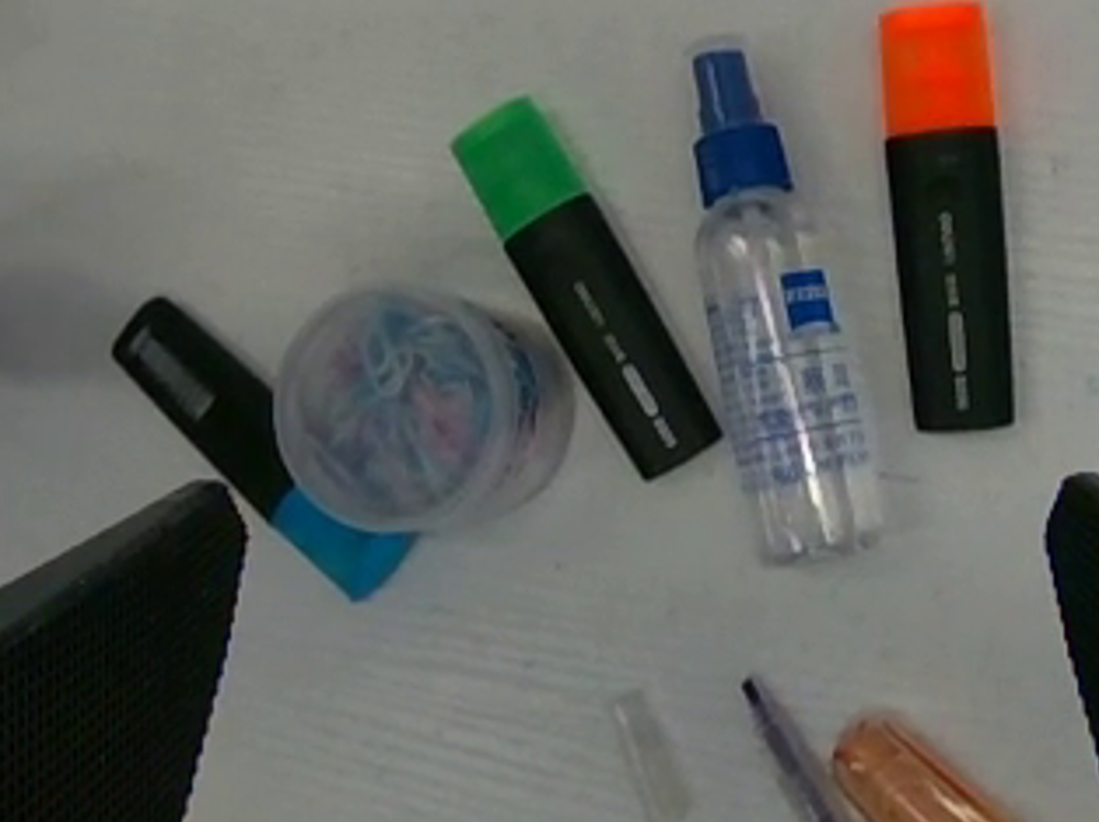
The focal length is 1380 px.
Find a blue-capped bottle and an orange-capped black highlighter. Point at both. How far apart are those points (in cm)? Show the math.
Blue-capped bottle: at (796, 414), depth: about 32.4 cm
Orange-capped black highlighter: at (946, 127), depth: about 33.3 cm
Difference in the image plane: about 7.8 cm
Depth difference = 33.3 - 32.4 = 0.9 cm
Distance = sqrt(difference in the image plane^2 + depth difference^2) = sqrt(7.8^2 + 0.9^2) = 7.9 cm
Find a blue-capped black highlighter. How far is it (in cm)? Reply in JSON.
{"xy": [176, 362], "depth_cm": 38.2}
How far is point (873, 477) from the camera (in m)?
0.328
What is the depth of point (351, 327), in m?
0.333
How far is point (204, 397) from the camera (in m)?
0.378
